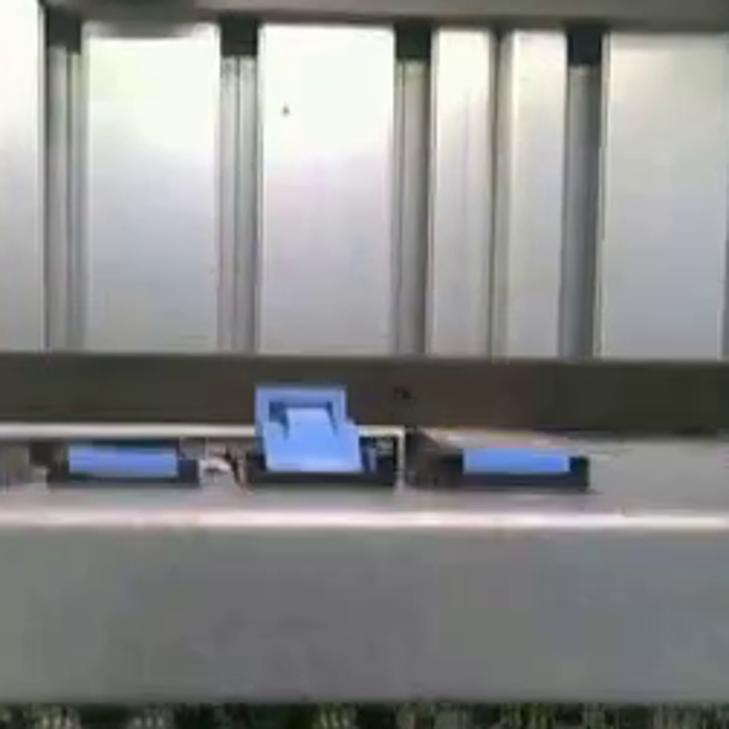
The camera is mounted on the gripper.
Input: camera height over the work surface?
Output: About 26.3 centimetres.
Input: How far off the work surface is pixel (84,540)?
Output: About 16.8 centimetres.
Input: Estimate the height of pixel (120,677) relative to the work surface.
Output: About 16.8 centimetres.
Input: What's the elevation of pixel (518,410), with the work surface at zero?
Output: About 1.5 centimetres.
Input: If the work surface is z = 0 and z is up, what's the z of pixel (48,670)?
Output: About 16.8 centimetres.
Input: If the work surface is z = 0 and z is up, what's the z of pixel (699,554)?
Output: About 16.8 centimetres.
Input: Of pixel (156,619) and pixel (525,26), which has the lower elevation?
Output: Pixel (525,26).
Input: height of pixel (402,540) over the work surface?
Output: About 16.8 centimetres.
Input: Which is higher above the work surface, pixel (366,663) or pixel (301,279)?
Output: Pixel (366,663).
